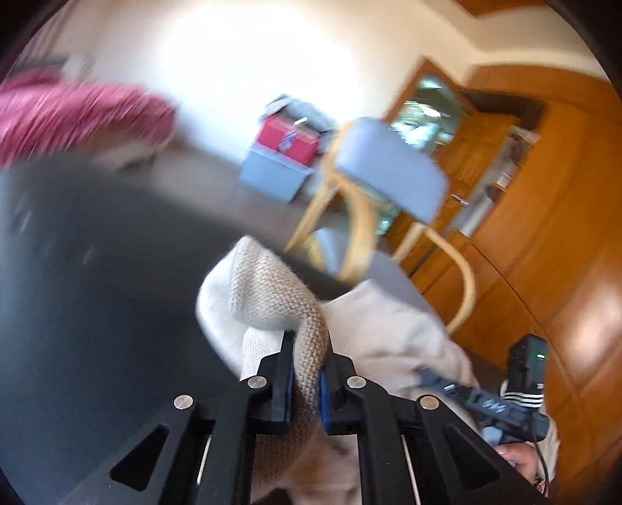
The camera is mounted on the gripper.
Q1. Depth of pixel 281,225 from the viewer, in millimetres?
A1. about 1667 millimetres

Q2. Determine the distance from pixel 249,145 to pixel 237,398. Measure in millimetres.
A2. about 2376 millimetres

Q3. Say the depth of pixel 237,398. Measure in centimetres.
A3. about 6.8 centimetres

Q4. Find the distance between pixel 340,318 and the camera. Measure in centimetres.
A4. about 26.4 centimetres

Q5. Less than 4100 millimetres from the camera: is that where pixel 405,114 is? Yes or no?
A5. yes

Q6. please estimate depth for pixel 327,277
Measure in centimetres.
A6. about 36.1 centimetres

